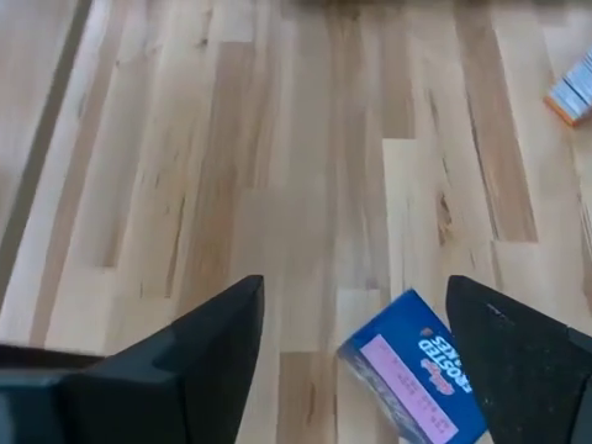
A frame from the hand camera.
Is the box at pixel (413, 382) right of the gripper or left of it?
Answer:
Right
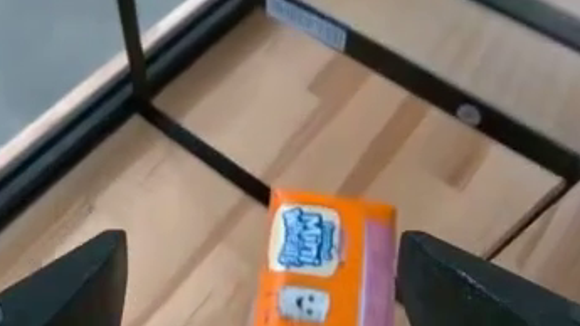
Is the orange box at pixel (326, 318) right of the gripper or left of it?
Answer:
Right
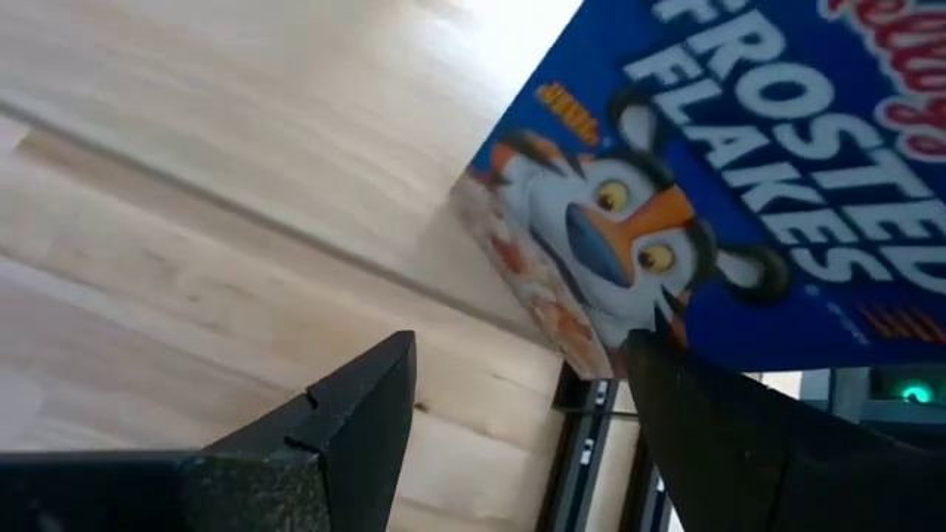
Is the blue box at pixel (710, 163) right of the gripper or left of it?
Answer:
Right
